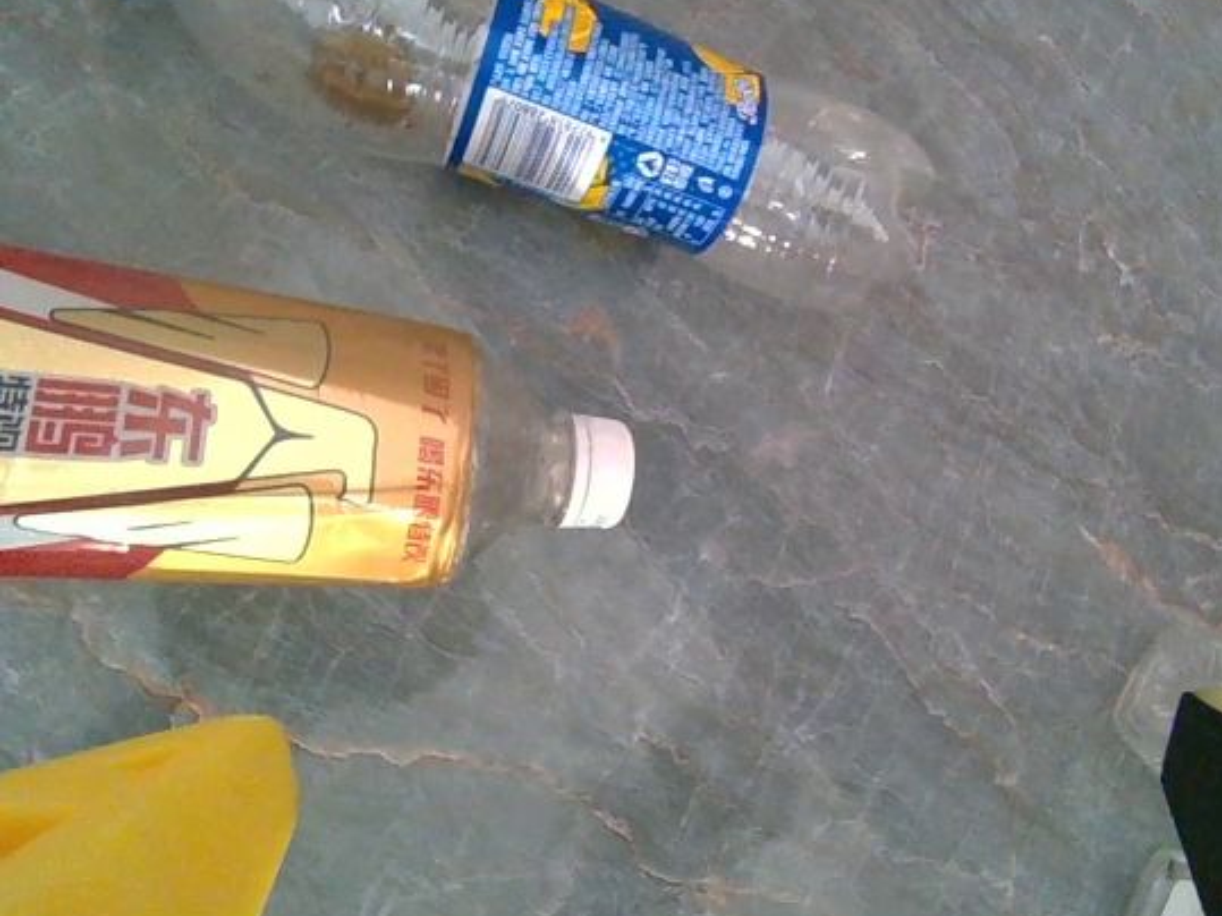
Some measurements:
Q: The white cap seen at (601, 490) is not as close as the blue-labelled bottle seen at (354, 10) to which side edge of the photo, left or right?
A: left
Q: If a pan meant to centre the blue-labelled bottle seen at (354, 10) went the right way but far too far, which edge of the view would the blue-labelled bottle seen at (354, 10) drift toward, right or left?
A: right
